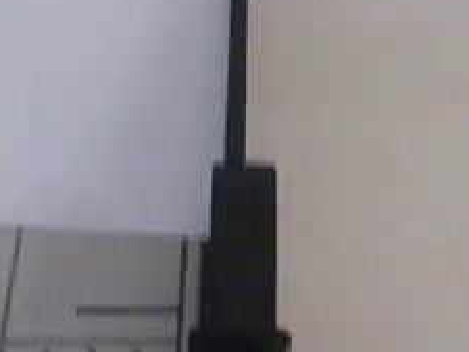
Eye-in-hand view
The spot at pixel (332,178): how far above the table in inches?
0 in
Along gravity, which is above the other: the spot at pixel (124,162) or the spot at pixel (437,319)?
the spot at pixel (124,162)
